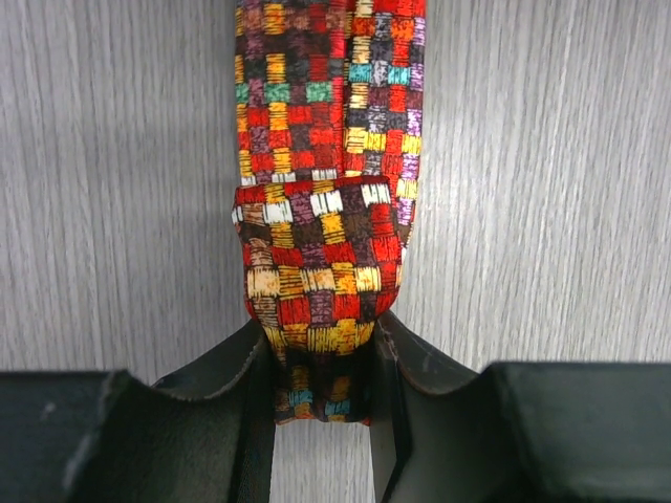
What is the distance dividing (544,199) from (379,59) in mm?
80

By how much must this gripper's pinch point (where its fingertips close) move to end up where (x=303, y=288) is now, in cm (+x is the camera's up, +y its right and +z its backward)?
(1.0, -0.5, 4.7)

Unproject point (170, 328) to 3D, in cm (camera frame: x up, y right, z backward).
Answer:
(-2.7, -6.1, -15.0)

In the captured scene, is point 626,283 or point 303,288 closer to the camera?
point 303,288

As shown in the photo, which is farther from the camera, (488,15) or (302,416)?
(488,15)

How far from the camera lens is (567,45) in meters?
0.145

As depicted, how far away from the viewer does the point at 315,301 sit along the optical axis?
0.337 ft

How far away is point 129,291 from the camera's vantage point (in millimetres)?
147

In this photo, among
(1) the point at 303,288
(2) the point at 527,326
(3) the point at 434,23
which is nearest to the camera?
(1) the point at 303,288

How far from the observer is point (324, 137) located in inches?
5.20

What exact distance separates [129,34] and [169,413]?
0.468ft

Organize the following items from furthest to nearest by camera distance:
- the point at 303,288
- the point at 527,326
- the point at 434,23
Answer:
the point at 527,326
the point at 434,23
the point at 303,288

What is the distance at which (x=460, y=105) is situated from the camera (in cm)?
14.5

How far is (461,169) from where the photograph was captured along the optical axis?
14.9 centimetres

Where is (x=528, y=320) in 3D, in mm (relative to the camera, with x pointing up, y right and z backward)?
(-26, 76, -161)

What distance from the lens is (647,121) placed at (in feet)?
0.498

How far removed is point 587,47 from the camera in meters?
0.145

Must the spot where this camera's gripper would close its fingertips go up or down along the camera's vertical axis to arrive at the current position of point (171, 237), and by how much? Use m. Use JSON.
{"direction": "up", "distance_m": 0.024}

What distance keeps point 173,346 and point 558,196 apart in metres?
0.154

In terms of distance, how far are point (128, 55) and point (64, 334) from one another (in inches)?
3.97

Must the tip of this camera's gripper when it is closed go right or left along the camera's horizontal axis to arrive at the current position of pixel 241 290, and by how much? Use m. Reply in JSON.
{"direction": "left", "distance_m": 0.031}

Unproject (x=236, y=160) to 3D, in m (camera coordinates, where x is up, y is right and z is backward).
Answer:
(0.032, -0.035, -0.143)

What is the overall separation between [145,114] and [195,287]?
0.062 meters

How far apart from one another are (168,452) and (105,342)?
141mm

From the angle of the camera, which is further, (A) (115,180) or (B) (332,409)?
(A) (115,180)

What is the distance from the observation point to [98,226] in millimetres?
143

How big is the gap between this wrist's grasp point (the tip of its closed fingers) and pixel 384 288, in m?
0.048
